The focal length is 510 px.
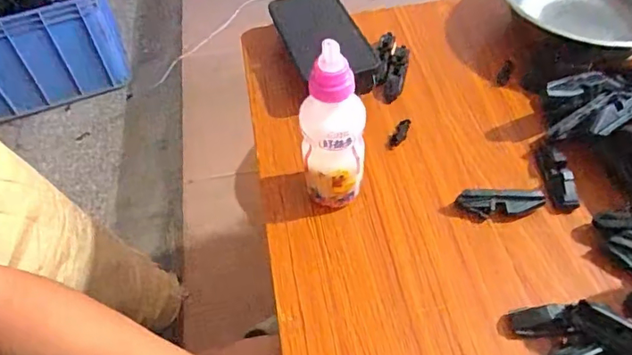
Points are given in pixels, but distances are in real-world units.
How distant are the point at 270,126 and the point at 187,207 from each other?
79.7 centimetres

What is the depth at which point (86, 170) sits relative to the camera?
143.0cm

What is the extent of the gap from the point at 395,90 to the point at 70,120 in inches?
51.87

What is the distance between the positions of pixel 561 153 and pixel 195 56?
55.87 inches

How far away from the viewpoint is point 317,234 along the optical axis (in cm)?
44.2

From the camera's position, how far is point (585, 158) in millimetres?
445

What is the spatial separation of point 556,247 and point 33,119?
1611mm

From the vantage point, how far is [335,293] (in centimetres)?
40.7

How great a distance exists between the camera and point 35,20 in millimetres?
1385

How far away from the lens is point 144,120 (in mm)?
1529

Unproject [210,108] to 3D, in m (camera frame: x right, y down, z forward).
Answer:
(-0.318, -0.208, 1.530)

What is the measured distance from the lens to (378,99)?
538 millimetres

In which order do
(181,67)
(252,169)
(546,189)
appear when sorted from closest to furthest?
(546,189), (252,169), (181,67)

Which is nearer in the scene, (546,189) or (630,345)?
(630,345)

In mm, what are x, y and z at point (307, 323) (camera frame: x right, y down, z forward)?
(-7, 112, 391)

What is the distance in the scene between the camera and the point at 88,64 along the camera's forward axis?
155.7 cm

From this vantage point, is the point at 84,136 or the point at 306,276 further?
the point at 84,136

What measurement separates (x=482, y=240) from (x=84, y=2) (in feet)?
4.659

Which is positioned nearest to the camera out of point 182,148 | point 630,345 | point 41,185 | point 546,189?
point 630,345

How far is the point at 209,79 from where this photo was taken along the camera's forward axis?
1618 millimetres

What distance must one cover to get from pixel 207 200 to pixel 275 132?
0.777m

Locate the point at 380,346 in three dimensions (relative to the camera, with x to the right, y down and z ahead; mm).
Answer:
(48, 126, 379)
